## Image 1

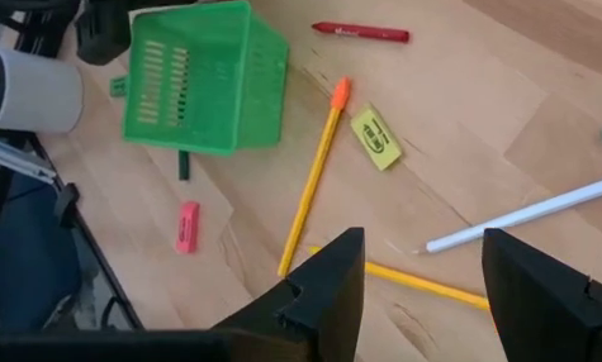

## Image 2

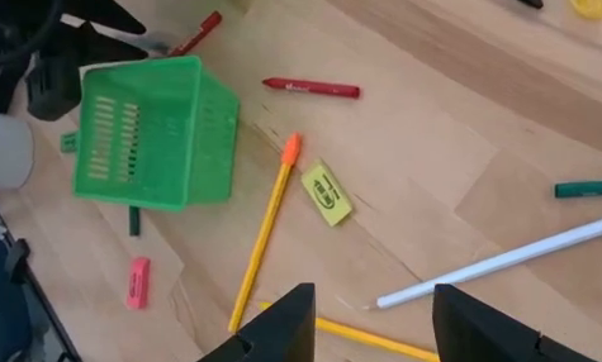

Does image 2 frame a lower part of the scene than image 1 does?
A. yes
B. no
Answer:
B
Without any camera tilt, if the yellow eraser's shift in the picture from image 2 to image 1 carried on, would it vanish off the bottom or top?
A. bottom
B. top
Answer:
B
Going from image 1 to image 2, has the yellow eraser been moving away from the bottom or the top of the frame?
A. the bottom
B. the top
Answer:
B
